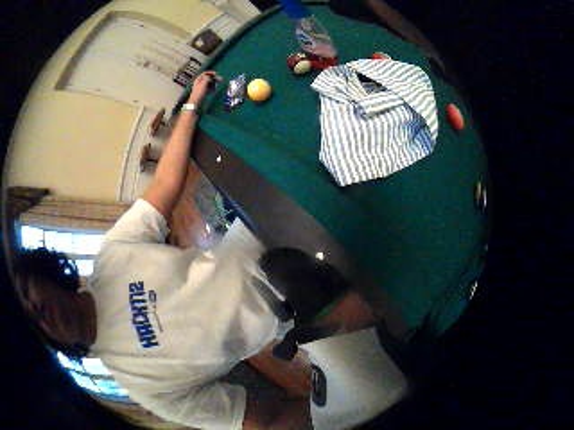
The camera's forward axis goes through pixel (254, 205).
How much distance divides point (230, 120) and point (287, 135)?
0.205 meters

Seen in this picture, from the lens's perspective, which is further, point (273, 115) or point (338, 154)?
point (273, 115)

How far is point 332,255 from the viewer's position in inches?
6.59

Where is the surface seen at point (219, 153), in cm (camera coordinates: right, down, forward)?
(-8.4, -12.7, 31.8)

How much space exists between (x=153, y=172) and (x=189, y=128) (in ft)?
7.389

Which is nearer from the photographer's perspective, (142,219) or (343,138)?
(343,138)

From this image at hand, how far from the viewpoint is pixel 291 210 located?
207 millimetres

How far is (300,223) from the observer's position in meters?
0.198

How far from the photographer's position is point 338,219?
16.9 centimetres

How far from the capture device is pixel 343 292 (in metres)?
0.149

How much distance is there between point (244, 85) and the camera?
0.343 meters

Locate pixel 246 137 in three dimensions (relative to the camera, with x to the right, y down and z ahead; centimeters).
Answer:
(-1.7, -14.3, 27.1)

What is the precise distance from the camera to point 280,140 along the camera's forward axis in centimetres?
26.6

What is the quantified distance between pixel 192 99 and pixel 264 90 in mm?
236

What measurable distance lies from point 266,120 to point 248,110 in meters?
0.084

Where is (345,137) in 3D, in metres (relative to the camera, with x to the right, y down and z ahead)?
(0.134, -0.102, 0.169)

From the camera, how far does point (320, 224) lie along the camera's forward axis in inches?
7.16

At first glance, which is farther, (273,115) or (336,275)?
(273,115)

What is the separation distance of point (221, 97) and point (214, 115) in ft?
0.260

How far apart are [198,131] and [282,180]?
0.355 meters

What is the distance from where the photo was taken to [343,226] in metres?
0.164
